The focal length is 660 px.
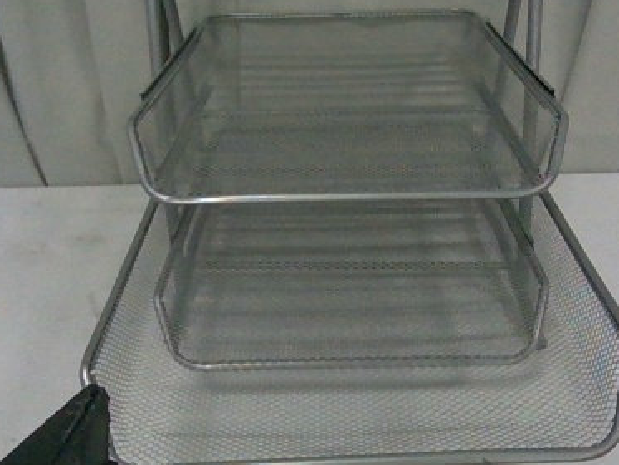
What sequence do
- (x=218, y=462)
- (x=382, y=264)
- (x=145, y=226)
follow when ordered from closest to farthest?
(x=218, y=462), (x=145, y=226), (x=382, y=264)

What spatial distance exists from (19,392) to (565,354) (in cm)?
37.1

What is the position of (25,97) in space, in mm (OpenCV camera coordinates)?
(-290, -138, 669)

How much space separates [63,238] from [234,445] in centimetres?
41.4

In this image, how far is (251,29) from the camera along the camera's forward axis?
64.1 cm

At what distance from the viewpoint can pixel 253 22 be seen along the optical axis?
635 millimetres

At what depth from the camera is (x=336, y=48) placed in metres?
0.651

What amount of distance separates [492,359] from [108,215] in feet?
1.372

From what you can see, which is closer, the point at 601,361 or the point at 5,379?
the point at 601,361

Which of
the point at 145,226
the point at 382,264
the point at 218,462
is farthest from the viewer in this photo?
the point at 382,264

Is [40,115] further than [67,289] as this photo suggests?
Yes

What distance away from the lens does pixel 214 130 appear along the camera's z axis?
650 mm

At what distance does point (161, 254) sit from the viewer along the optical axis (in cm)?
44.5

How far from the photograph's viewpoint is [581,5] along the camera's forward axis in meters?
0.633

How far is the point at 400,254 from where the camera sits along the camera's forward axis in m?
0.608

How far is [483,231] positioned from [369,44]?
0.703ft

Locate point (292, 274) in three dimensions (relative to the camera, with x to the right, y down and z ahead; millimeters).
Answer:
(-15, 37, 585)

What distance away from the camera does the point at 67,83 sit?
2.185ft

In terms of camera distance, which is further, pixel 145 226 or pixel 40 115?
pixel 40 115

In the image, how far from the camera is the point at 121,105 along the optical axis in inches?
26.33

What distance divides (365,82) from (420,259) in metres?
0.194

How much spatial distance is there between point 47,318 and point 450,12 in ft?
1.497

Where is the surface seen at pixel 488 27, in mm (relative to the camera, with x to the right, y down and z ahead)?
(167, -191, 620)
